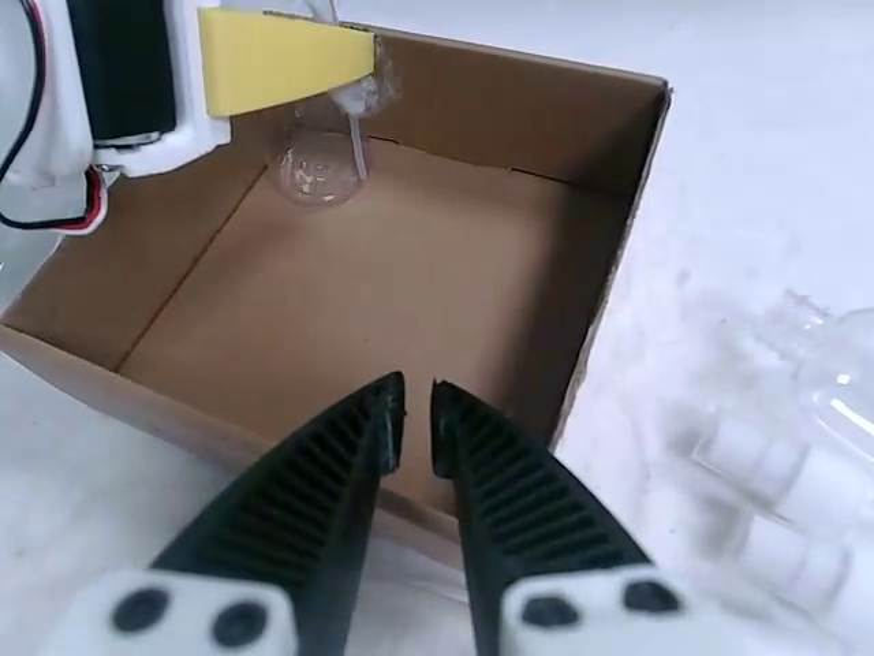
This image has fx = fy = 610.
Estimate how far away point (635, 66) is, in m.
0.305
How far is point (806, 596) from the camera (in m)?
0.168
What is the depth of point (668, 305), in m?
0.227
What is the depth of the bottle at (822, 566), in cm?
17.7
